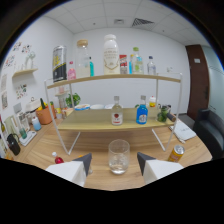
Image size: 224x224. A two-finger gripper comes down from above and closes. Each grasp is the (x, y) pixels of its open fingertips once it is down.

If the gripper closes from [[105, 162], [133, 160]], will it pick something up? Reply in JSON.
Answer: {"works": false, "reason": "slips"}

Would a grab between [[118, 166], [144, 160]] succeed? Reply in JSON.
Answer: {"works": false, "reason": "misses"}

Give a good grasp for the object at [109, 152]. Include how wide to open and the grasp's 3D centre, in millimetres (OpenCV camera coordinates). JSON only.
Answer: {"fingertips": [[105, 152], [132, 152]], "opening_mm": 85, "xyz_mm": [22, 125, 250]}

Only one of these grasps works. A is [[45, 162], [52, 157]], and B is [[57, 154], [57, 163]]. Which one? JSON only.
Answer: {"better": "B", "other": "misses"}

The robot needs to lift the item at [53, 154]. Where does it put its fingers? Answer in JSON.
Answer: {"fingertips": [[53, 161], [61, 156]]}

